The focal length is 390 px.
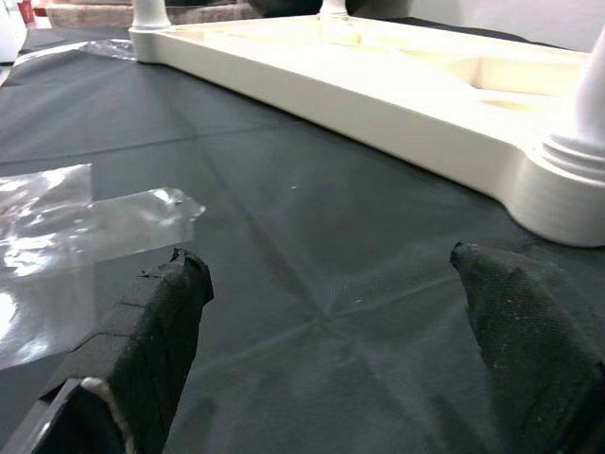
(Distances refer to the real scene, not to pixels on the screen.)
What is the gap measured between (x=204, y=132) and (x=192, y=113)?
47 millimetres

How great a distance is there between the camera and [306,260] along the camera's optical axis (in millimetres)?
182

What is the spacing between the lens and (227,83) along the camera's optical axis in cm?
38.0

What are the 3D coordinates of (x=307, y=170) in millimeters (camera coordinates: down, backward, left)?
(-36, -253, -1)

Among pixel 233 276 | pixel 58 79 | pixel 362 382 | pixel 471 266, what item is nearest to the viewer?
pixel 471 266

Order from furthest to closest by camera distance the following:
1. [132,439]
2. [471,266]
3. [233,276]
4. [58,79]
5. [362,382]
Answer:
[58,79]
[233,276]
[362,382]
[471,266]
[132,439]

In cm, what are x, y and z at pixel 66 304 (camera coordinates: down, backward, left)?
(3.1, -15.5, 9.7)

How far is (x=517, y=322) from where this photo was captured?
0.255 feet

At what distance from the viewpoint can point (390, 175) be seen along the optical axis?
25.0cm

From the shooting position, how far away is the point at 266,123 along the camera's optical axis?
317mm

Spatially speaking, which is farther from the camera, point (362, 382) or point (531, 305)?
point (362, 382)

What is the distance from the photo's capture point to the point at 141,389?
0.07m

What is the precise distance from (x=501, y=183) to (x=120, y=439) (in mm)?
215

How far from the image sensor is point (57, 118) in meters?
0.32

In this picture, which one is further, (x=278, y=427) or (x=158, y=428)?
(x=278, y=427)

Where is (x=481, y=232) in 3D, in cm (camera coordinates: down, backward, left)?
(0.3, -20.0, -9.0)

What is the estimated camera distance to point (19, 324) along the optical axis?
0.15m

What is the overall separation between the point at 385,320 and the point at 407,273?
0.03 metres

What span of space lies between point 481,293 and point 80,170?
24.4 cm

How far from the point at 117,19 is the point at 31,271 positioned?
834 mm

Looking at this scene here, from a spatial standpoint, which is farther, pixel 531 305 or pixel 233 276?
pixel 233 276

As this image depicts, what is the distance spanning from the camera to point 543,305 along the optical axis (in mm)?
71
